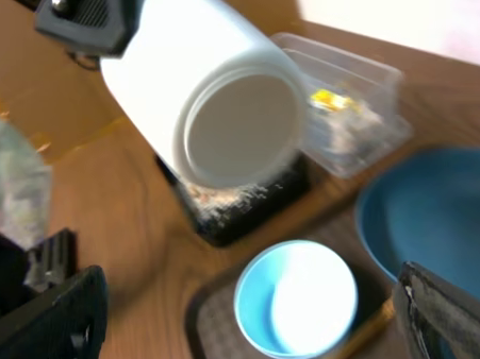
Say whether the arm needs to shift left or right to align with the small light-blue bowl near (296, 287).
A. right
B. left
A
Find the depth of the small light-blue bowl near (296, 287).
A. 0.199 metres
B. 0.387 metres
B
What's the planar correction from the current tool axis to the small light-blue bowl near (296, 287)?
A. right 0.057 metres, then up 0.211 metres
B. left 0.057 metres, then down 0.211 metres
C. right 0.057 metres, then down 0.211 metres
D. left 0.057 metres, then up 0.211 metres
C
